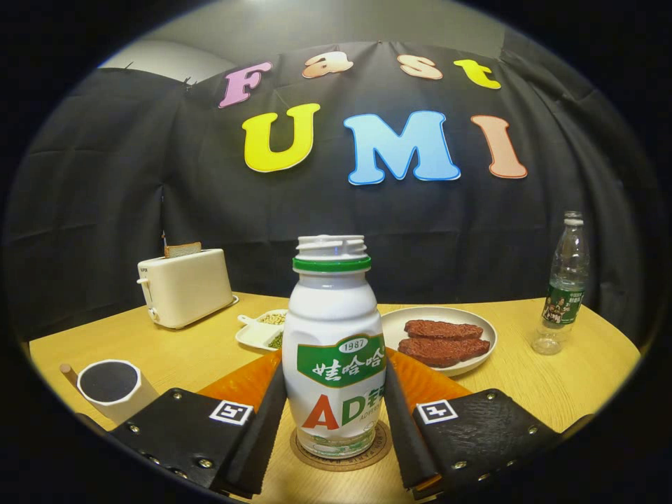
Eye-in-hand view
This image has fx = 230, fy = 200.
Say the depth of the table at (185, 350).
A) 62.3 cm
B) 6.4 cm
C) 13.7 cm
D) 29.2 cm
D)
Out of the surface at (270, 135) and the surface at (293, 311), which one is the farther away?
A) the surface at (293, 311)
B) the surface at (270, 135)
B)
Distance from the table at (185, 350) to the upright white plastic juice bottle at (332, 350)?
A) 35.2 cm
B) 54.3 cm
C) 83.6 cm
A)
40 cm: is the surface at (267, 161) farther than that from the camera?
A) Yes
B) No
A)
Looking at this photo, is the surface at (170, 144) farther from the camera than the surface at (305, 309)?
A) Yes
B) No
A)
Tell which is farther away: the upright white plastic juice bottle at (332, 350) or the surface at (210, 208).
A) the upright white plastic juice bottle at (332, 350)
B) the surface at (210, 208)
B)
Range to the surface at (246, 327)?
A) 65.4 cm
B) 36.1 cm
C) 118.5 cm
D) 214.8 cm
B)
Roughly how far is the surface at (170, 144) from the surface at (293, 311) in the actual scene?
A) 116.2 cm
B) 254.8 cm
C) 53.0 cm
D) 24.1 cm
A)
